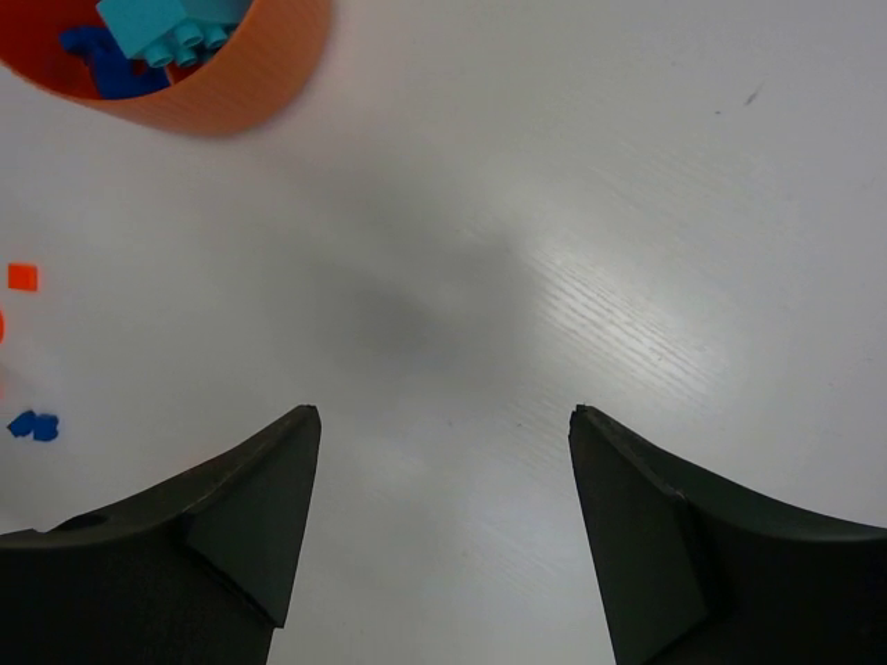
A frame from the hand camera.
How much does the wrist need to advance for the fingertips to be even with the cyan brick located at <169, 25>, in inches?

5.1 in.

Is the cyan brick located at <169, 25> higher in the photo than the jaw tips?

Yes.

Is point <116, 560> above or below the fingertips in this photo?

Below.

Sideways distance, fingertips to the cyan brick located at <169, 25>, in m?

0.097 m left.

